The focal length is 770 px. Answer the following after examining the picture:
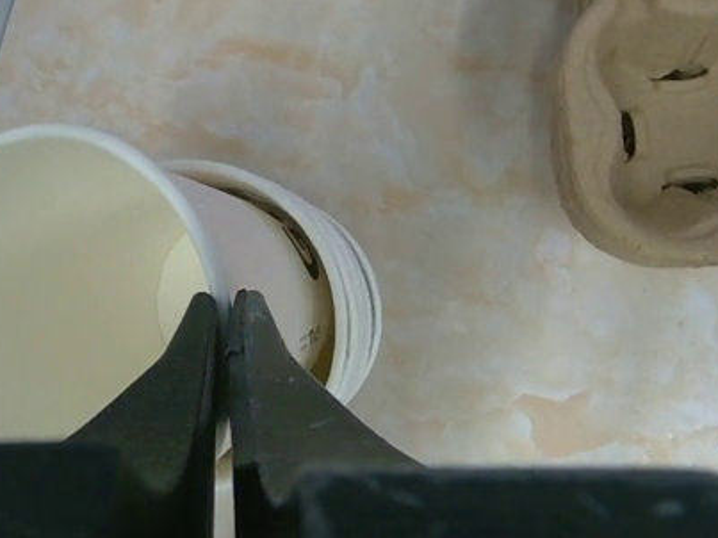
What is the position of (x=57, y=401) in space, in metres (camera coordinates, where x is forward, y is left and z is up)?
(0.187, 0.076, -0.034)

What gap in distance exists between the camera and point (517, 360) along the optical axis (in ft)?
1.22

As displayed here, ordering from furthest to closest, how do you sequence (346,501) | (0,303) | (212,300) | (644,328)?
(644,328)
(0,303)
(212,300)
(346,501)

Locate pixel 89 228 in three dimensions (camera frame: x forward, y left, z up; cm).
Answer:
(18.7, 6.8, 1.0)

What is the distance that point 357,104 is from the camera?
1.234 ft

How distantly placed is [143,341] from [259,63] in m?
0.20

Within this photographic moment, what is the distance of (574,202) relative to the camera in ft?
0.99

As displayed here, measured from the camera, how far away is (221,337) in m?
0.12

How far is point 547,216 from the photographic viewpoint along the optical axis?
1.217 feet

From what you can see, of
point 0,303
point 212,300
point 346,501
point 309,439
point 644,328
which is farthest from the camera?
point 644,328

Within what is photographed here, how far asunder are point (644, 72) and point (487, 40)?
76 millimetres

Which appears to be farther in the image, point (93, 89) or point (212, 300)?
point (93, 89)

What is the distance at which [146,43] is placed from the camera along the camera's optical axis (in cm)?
38.3

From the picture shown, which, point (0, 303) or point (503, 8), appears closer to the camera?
point (0, 303)

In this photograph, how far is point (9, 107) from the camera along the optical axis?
387 mm

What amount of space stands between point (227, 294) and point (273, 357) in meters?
0.03

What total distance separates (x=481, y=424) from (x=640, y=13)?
0.19 metres

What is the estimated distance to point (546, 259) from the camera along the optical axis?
0.37 meters

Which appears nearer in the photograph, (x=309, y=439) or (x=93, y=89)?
(x=309, y=439)

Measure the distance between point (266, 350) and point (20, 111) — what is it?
13.26 inches

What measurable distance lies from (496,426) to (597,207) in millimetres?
125

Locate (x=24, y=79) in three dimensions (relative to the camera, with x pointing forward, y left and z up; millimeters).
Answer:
(387, 180, 102)

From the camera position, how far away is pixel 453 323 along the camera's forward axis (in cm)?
37.3
